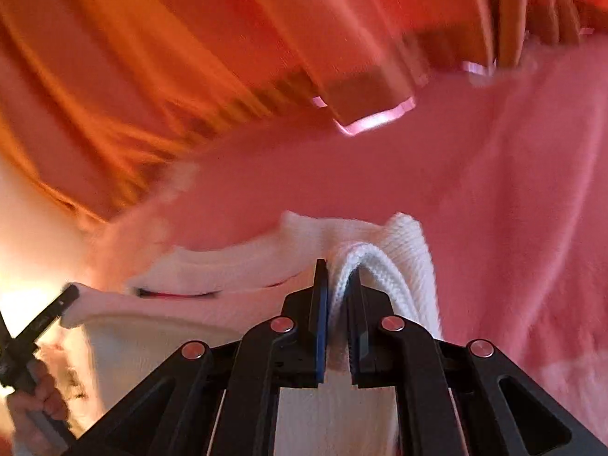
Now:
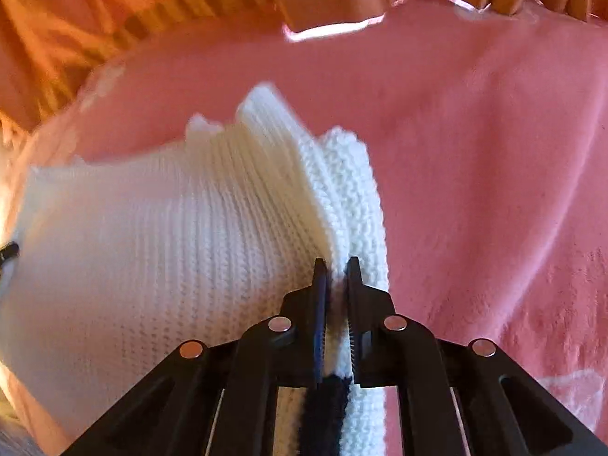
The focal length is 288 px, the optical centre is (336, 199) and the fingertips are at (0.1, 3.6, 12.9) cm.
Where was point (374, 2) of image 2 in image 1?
[405, 90]
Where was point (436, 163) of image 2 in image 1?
[469, 228]
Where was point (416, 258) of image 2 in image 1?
[460, 296]
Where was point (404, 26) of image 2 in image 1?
[432, 106]
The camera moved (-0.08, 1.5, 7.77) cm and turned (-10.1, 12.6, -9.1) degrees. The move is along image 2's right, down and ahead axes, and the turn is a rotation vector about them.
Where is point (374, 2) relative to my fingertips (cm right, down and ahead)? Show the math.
Match in image 1: (405, 90)
Lens distortion: too large to triangulate
Depth ≈ 23.1 cm
Right of the camera ≈ 3.8 cm
Down from the camera ≈ -19.3 cm
From the fingertips = (right, down, depth) - fingertips = (3.8, -19.3, 23.1) - (0.1, 3.6, 12.9) = (3.7, -22.9, 10.2) cm
Between the fingers? no
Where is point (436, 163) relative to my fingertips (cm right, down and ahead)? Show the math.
Match in image 1: (469, 228)
Lens distortion: too large to triangulate
Depth ≈ 16.1 cm
Right of the camera ≈ 5.9 cm
Down from the camera ≈ -2.1 cm
From the fingertips = (right, down, depth) - fingertips = (5.9, -2.1, 16.1) - (0.1, 3.6, 12.9) = (5.8, -5.7, 3.2) cm
Between the fingers? no
